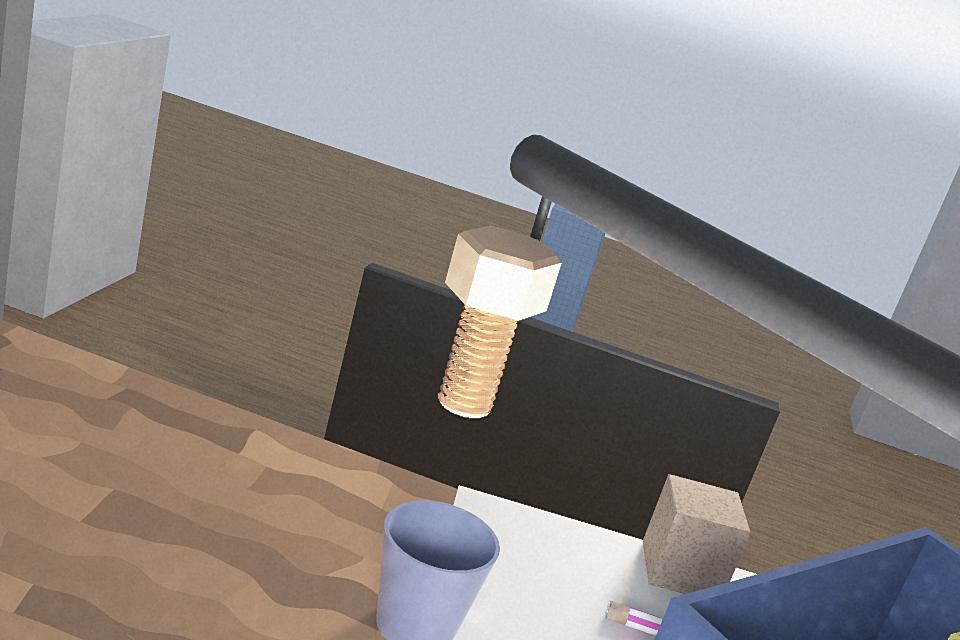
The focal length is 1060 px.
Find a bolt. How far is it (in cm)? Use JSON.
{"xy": [494, 302], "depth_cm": 20.8}
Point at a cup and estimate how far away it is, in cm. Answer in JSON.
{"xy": [425, 588], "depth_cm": 70.3}
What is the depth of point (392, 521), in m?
0.741
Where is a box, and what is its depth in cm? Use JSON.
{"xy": [694, 536], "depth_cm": 86.5}
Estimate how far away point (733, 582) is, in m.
0.697
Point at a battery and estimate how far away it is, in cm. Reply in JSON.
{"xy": [633, 617], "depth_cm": 81.9}
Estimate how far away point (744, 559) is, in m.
2.822
